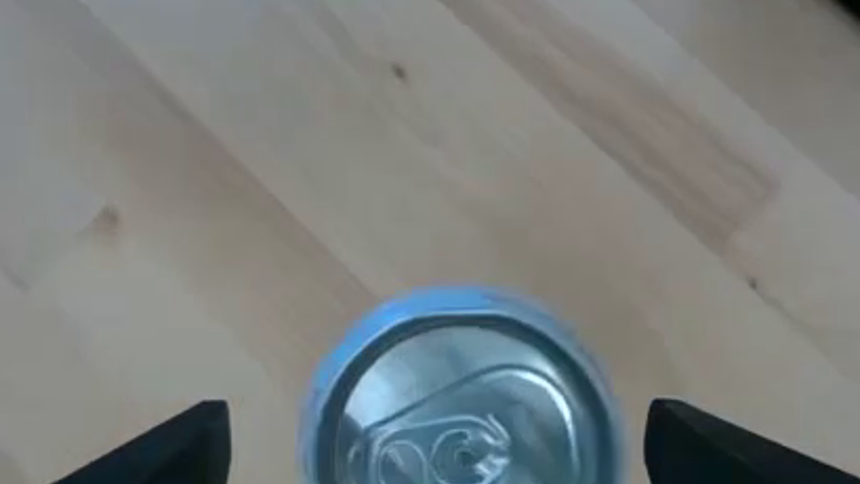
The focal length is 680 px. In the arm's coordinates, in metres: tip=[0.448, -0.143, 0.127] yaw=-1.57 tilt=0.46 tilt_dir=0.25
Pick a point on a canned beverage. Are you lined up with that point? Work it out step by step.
Canned beverage: pixel (461, 449)
Where the gripper would land: (432, 424)
Error right in the picture ≈ 0.005 m
Error up in the picture ≈ -0.004 m
Picture right, in the arm's axes = (cos(yaw), sin(yaw)) = (cos(-1.57), sin(-1.57)) = (0.001, -1.000)
Picture up, in the arm's axes = (-sin(yaw), cos(yaw)) = (1.000, 0.001)
Move = error right × picture right + error up × picture up = 0.005 × (0.001, -1.000) + (-0.004) × (1.000, 0.001) = (-0.004, -0.005) m
New position = tip + move = (0.448, -0.143) + (-0.004, -0.005) = (0.444, -0.148) m
Length of the move = √((-0.004)² + (-0.005)²) = 0.006 m
Lined up (within 0.02 m)? 0.006 < 0.02, so yes
